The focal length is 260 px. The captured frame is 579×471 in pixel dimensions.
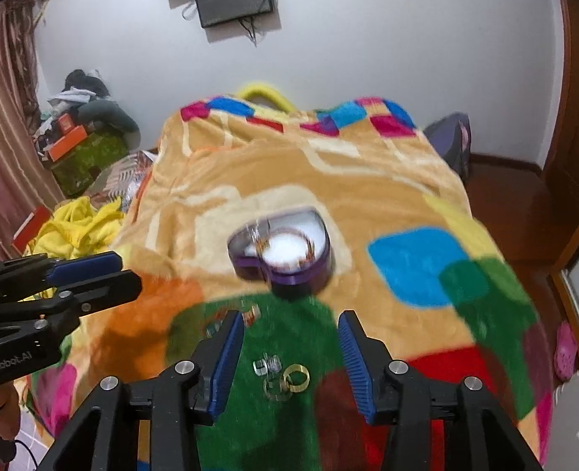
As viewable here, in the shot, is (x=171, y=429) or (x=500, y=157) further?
(x=500, y=157)

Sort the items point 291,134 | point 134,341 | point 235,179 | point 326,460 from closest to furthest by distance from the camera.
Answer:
1. point 326,460
2. point 134,341
3. point 235,179
4. point 291,134

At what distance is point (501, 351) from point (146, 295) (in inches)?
13.26

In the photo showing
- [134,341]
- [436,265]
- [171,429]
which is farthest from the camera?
[436,265]

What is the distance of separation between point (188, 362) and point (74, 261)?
0.127 meters

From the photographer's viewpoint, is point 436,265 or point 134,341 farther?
point 436,265

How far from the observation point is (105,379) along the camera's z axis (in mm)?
58

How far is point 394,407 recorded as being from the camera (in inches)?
2.31

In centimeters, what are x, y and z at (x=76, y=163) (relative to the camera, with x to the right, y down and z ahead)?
(-134.3, -48.6, 119.3)

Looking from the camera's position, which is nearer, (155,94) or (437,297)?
(437,297)

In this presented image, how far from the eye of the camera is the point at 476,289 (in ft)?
0.631

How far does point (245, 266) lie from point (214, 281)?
0.046m

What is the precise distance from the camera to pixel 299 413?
14.6cm

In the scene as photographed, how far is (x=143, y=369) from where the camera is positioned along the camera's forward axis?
17.0 centimetres

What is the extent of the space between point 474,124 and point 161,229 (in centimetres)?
179.5

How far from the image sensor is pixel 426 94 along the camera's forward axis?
1.208m

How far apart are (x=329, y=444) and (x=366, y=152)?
594 mm

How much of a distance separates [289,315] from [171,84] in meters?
1.672

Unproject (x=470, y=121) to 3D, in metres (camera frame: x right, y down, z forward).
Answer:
(1.149, -0.748, 1.244)

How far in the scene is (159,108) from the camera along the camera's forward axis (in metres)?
1.422

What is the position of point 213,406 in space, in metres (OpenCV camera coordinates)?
(-0.022, 0.048, 0.060)

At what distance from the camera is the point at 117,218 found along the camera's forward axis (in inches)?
22.45

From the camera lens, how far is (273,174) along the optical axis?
37.0 centimetres
